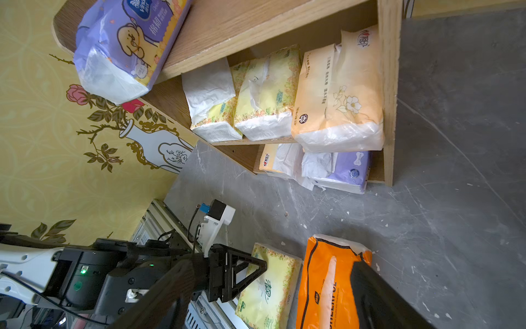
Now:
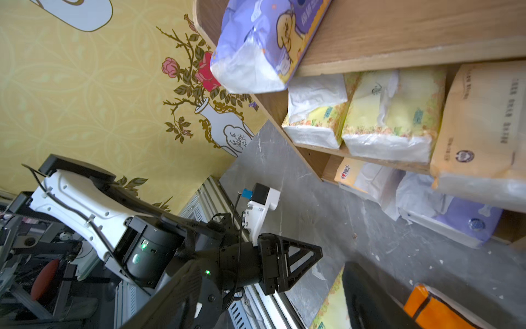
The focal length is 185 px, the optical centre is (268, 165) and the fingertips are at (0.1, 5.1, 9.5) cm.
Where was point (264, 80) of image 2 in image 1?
[128, 85]
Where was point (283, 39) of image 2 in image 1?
[130, 47]
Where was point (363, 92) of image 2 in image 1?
[245, 86]
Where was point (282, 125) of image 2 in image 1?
[191, 128]
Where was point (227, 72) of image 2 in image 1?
[88, 83]
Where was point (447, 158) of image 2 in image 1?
[295, 123]
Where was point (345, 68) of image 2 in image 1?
[192, 65]
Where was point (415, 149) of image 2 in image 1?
[285, 123]
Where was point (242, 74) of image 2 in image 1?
[106, 83]
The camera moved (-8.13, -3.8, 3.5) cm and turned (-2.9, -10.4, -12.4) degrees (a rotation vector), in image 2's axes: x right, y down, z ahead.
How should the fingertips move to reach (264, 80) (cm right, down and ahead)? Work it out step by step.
In image 1: (128, 85)
Lens distortion: small
Corrected for the turn = (128, 85) rotated by (2.9, 10.4, 12.4) degrees = (191, 60)
Shift in x = 191 − 264 = -73 px
Pixels from centre = 191 − 268 = -77 px
Depth = (focal length × move right − pixels from centre × move ahead) ÷ shift = (185 × (-8.13) − (-77) × 3.5) ÷ (-73) = (-1504.05 − (-269.5)) ÷ (-73) = -1234.55 ÷ (-73) = 16.9 cm
Right of the camera ≈ -0.4 cm
Down from the camera ≈ -7.2 cm
Offset = (right, down, depth) − fingertips = (-0.4, -7.2, 16.9) − (0.1, 5.1, 9.5) = (-0.5, -12.3, 7.4) cm
Between the fingers? no
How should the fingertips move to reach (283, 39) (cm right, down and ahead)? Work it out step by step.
In image 1: (130, 47)
Lens distortion: small
Corrected for the turn = (130, 47) rotated by (2.9, 10.4, 12.4) degrees = (199, 24)
Shift in x = 199 − 283 = -84 px
Pixels from centre = 199 − 268 = -69 px
Depth = (focal length × move right − pixels from centre × move ahead) ÷ shift = (185 × (-8.13) − (-69) × 3.5) ÷ (-84) = (-1504.05 − (-241.5)) ÷ (-84) = -1262.55 ÷ (-84) = 15.0 cm
Right of the camera ≈ 1.2 cm
Down from the camera ≈ -9.6 cm
Offset = (right, down, depth) − fingertips = (1.2, -9.6, 15.0) − (0.1, 5.1, 9.5) = (1.1, -14.7, 5.5) cm
Between the fingers? no
